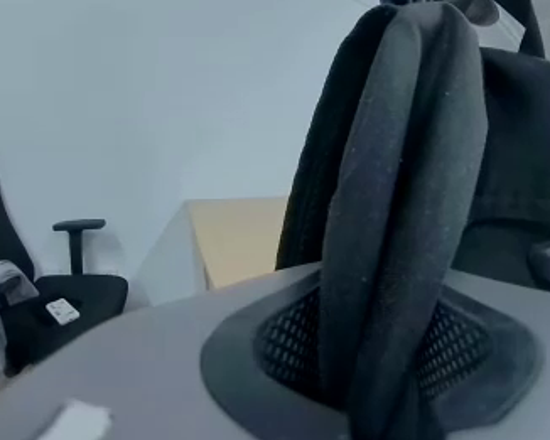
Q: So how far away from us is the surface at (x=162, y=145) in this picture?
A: about 1174 mm
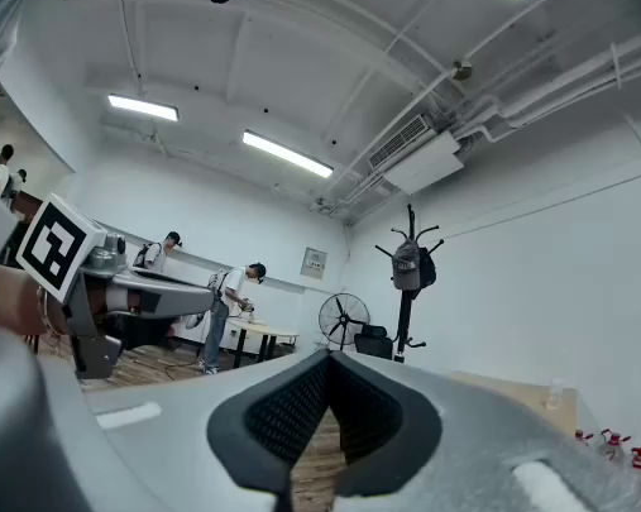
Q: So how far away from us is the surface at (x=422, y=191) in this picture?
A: about 2354 mm
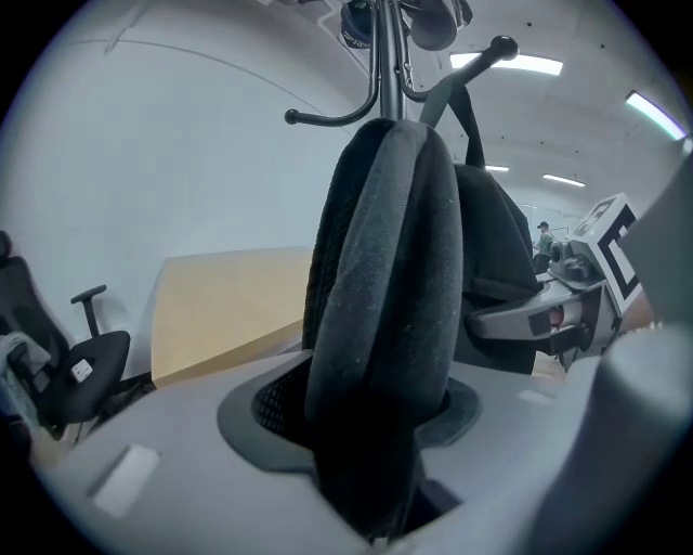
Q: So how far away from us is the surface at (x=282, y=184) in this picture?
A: about 1143 mm
